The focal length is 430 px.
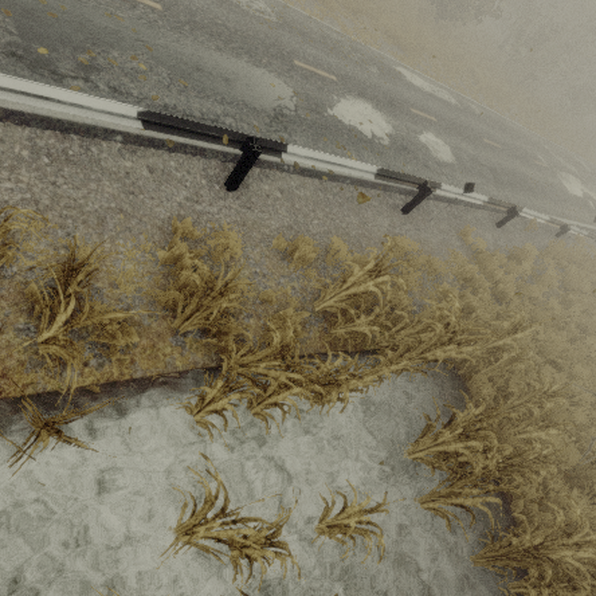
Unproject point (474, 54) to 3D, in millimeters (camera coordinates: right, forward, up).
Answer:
(11175, 27844, 15503)

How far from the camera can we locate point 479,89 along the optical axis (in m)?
24.0

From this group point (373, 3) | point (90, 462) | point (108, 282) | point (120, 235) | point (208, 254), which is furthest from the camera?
point (373, 3)

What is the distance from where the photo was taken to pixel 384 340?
7.53 meters

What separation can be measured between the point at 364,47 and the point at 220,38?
7.99m

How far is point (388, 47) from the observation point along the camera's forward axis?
1804cm

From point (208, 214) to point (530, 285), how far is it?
10001 millimetres

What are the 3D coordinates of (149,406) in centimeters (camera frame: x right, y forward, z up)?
(-172, 491, -125)

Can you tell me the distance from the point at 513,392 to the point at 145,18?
1019cm

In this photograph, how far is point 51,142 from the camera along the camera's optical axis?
18.4ft

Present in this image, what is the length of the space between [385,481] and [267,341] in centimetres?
271

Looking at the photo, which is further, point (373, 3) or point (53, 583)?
point (373, 3)

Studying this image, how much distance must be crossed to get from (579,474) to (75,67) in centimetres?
1161

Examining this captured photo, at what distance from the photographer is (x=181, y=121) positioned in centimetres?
600

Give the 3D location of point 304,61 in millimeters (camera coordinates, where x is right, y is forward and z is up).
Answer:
(139, 11332, 6224)

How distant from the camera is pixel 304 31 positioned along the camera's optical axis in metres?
12.6

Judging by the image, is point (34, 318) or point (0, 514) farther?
point (34, 318)

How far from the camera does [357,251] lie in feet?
28.0

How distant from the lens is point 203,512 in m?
3.75

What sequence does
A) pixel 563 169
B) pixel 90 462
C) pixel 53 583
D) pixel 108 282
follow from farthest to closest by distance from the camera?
pixel 563 169, pixel 108 282, pixel 90 462, pixel 53 583

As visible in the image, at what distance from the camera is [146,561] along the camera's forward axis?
4175 millimetres

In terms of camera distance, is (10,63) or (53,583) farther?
(10,63)

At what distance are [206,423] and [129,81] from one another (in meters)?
5.63
